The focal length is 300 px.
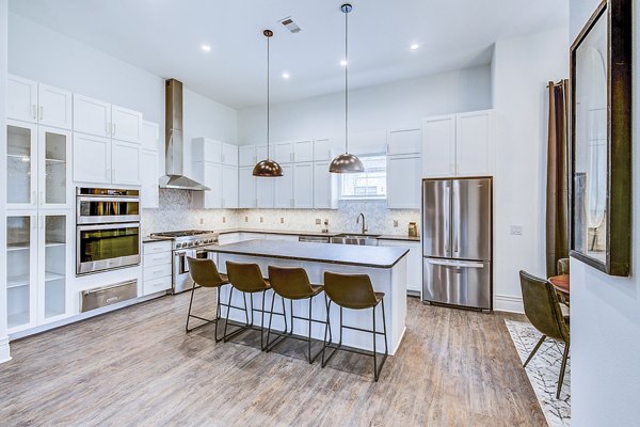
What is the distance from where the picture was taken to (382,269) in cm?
295

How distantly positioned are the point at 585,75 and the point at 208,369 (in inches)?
130

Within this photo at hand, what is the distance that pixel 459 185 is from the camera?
168 inches

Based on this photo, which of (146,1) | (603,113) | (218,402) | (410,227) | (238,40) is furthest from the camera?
(410,227)

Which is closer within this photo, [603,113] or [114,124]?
[603,113]

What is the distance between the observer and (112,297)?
4066mm

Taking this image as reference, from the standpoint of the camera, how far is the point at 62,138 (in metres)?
3.60

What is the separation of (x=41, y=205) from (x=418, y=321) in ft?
15.1

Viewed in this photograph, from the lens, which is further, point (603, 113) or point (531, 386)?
point (531, 386)

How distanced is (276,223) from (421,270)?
130 inches

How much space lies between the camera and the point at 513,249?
163 inches

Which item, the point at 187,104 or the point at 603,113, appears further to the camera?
the point at 187,104

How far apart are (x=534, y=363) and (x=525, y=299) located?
2.27 ft

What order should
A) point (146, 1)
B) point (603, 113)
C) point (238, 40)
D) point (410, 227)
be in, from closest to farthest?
point (603, 113) < point (146, 1) < point (238, 40) < point (410, 227)

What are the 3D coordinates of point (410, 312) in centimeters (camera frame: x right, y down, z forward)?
(124, 135, 418)

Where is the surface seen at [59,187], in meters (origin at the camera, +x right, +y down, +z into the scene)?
(-3.09, -0.31, 3.62)

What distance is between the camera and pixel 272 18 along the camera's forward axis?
11.7 ft

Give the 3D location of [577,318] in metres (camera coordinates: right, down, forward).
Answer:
(1.35, 0.55, 1.59)

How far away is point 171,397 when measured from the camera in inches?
92.4

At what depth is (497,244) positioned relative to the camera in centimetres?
420

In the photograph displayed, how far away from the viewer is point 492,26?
376 cm

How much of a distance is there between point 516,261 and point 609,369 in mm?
3308

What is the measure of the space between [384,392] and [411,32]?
4013 millimetres
